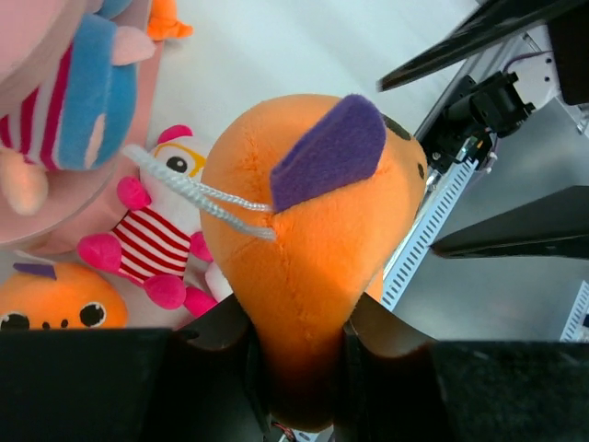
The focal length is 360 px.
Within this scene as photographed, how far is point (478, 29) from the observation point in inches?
4.80

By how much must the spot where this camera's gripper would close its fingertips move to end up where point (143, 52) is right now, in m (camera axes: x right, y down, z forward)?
(-0.090, -0.116, 0.054)

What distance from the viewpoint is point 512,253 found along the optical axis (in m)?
0.145

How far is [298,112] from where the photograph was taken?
93 millimetres

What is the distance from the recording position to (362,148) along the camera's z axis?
0.079m

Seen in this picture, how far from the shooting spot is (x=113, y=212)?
398 millimetres

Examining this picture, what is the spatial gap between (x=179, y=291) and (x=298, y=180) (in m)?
0.336

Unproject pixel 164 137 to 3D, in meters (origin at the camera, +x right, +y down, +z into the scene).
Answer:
(-0.158, -0.098, 0.419)

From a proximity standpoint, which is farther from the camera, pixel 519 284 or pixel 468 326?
pixel 519 284

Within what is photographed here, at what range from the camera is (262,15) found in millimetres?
522

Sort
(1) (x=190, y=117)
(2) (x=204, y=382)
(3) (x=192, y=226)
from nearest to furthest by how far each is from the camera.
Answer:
(2) (x=204, y=382) → (3) (x=192, y=226) → (1) (x=190, y=117)

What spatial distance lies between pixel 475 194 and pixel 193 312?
51.6 cm

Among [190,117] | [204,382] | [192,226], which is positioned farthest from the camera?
[190,117]

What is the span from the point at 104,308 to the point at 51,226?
0.426 ft

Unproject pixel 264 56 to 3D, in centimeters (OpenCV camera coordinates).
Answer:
(-5.0, -23.7, 51.5)

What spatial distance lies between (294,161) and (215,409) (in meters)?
0.054

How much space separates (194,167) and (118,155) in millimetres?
136

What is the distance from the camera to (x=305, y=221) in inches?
3.19

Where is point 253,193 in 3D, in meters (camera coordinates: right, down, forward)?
(-0.010, -0.006, 0.083)

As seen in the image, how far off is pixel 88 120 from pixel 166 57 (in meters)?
0.321

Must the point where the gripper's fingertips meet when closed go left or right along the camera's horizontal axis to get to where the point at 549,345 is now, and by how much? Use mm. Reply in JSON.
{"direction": "right", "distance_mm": 23}

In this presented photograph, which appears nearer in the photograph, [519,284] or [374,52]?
[374,52]

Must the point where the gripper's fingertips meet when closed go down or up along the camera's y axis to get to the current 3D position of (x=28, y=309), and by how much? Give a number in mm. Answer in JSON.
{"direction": "down", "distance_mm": 56}

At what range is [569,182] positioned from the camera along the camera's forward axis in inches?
29.17

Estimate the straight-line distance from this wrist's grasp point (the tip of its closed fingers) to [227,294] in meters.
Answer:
0.266

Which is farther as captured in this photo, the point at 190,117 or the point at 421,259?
the point at 421,259

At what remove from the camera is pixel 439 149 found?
1.998ft
